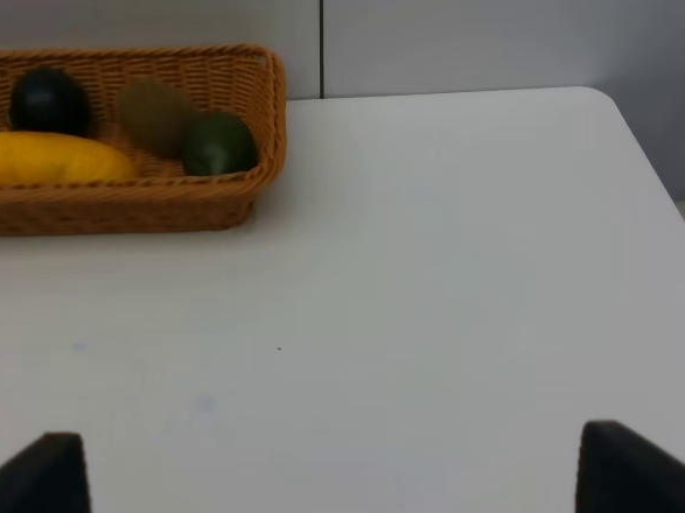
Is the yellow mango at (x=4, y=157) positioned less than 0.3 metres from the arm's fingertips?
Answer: Nope
